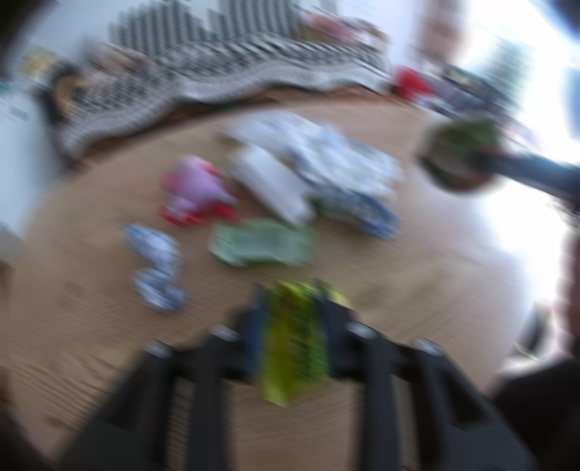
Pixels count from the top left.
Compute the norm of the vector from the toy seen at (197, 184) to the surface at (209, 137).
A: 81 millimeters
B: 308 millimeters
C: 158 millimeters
C
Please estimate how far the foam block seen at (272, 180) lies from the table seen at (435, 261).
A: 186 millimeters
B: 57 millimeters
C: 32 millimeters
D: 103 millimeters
A
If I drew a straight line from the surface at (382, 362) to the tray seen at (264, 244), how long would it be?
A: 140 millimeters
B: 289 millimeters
A
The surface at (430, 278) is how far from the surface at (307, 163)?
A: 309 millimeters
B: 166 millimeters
B
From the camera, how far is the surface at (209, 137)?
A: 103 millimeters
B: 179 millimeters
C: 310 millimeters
C
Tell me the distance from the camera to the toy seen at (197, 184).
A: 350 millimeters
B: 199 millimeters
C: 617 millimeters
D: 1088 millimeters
B
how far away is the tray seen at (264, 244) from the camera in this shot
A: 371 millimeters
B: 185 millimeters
B
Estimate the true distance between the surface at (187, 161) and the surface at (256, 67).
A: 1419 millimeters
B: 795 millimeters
B
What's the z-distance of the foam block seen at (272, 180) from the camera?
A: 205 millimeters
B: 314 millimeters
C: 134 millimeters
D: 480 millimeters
A
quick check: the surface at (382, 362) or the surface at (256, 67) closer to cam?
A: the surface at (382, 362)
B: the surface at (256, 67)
A
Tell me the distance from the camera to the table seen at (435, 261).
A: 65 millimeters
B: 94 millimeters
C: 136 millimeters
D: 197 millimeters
D
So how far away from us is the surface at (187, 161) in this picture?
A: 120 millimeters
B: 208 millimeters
B
